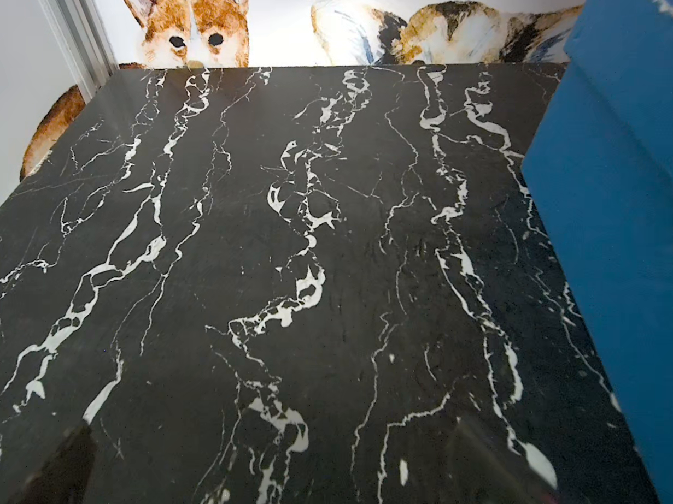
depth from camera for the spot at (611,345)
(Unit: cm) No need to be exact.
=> 19 centimeters.
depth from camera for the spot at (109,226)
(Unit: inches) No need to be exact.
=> 9 inches.
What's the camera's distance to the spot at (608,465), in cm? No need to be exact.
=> 17 centimeters.
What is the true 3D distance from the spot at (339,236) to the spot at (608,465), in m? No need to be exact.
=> 0.15 meters.
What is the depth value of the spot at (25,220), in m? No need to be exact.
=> 0.23 meters.
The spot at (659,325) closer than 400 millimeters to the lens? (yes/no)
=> Yes.
